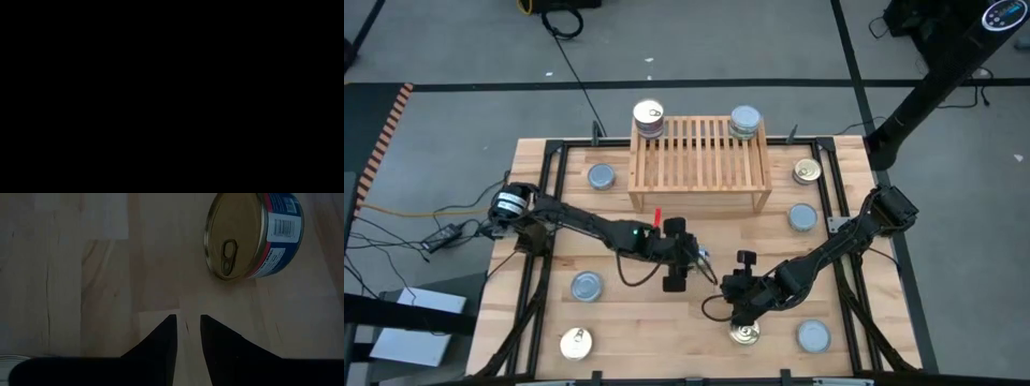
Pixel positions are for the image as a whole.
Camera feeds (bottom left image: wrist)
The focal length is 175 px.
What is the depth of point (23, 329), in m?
0.147
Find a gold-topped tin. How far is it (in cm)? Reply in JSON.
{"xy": [252, 236], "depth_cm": 13.4}
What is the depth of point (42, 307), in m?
0.154
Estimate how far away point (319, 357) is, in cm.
19.0
